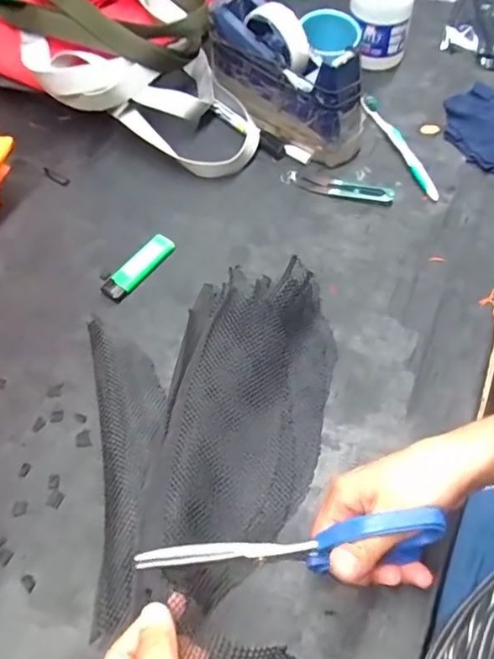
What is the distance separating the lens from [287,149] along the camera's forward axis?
59.3cm

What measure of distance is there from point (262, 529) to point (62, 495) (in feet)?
0.509

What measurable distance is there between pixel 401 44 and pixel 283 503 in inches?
22.73

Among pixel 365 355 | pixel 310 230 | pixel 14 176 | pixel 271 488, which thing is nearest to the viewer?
pixel 271 488

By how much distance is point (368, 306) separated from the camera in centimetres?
49.1

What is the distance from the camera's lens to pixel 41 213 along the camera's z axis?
57.7 cm

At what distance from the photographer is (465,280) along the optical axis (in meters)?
0.499

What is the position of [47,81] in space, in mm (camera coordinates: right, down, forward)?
(-205, -256, 543)

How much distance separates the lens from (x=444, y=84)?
654 mm

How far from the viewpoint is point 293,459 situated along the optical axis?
429mm

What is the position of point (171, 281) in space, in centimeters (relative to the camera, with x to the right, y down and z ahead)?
(-7.2, -4.8, 52.1)

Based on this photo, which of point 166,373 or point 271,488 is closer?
point 271,488

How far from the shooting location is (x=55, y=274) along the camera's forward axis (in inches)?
21.34

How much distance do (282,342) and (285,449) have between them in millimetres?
92

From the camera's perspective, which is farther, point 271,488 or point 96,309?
point 96,309

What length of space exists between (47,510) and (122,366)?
122 millimetres

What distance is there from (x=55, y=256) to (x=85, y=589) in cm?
31.0

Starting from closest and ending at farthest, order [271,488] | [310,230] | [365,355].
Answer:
[271,488]
[365,355]
[310,230]

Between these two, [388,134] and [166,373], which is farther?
[388,134]

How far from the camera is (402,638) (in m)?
0.367

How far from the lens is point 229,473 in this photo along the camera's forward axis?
0.417m

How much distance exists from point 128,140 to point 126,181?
0.052 meters

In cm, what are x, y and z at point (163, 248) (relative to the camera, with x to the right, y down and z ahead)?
(-8.1, -8.0, 52.3)
